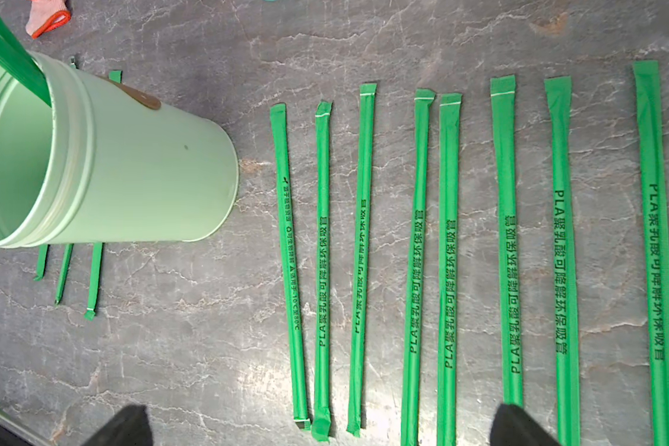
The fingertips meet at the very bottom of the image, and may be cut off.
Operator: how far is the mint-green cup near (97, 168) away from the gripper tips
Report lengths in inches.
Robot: approximately 7.5 inches
